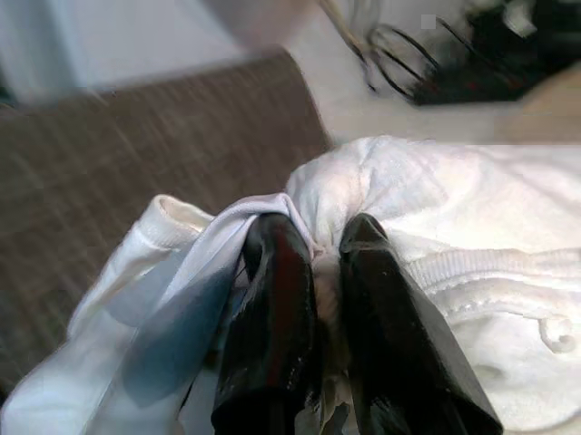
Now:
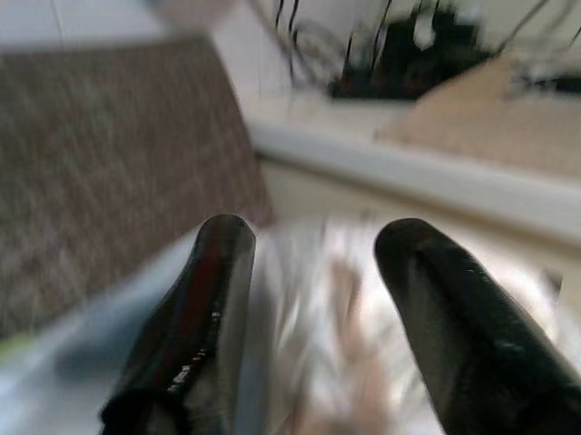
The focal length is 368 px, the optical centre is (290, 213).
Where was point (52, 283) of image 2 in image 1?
hidden
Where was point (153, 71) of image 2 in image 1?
[237, 95]
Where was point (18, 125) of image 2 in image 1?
[115, 162]
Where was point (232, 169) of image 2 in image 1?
hidden
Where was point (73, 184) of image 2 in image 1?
hidden
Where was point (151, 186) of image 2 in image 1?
hidden
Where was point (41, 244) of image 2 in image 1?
hidden
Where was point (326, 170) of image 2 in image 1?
hidden
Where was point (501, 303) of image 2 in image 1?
on the gripper
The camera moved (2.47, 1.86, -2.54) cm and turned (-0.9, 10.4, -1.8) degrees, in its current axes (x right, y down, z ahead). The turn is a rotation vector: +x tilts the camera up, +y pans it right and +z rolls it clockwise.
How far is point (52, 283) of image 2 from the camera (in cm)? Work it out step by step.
Same point in image 1: hidden, so can't triangulate
Depth ~ 29.7 cm
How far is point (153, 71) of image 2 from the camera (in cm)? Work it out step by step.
Same point in image 1: (237, 95)
Lens distortion: small
Corrected for the turn = (237, 95) rotated by (0.9, -10.4, 1.8) degrees = (170, 81)
Shift in x = 170 - 153 = 17 px
Pixels from centre = 170 - 290 = -120 px
Depth = (focal length * move right - pixels from centre * move ahead) / shift = (368 * 2.47 - (-120) * (-2.54)) / 17 = (908.96 - 304.8) / 17 = 604.16 / 17 = 35.5 cm
